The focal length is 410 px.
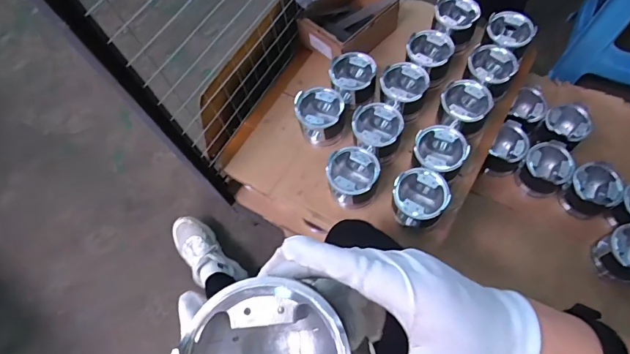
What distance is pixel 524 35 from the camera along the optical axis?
2.827 ft

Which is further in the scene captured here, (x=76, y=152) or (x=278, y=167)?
(x=76, y=152)

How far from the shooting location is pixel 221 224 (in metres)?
1.167

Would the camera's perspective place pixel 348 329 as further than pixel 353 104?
No

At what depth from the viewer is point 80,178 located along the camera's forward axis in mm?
1285

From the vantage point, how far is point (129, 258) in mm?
1195

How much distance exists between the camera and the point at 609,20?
1.009m

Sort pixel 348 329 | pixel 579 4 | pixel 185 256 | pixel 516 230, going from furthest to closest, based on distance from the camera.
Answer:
pixel 579 4
pixel 185 256
pixel 516 230
pixel 348 329

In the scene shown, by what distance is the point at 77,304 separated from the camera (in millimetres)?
1153

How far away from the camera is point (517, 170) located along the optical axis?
89.9cm

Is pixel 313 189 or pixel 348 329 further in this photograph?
pixel 313 189

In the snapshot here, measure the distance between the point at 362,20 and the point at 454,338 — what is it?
2.761 ft

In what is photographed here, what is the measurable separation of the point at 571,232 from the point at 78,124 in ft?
4.771

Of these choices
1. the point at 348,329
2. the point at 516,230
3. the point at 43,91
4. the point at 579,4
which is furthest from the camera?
the point at 43,91

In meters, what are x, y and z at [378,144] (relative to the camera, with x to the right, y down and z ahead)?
(0.123, -0.063, 0.791)

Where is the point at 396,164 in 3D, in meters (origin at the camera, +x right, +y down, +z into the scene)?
(0.172, -0.027, 0.857)

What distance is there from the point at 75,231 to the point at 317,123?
0.861 m

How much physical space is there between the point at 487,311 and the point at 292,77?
81.8cm

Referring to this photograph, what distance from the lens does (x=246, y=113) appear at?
952mm

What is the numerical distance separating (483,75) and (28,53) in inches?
54.43

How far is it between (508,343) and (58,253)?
4.245ft

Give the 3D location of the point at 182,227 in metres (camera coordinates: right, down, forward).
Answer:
(-0.350, 0.134, 1.107)

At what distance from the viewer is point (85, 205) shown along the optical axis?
126.2 cm
